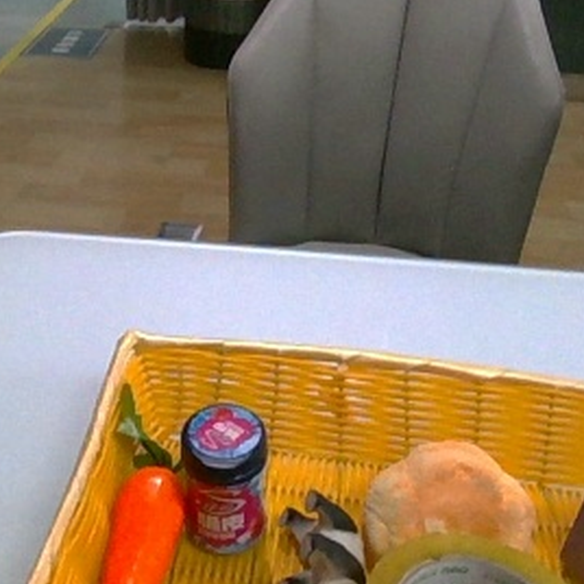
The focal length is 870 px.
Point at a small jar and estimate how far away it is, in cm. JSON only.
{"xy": [225, 436], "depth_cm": 46.1}
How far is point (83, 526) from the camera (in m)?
0.45
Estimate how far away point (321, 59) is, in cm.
104.5
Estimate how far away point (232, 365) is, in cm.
56.1
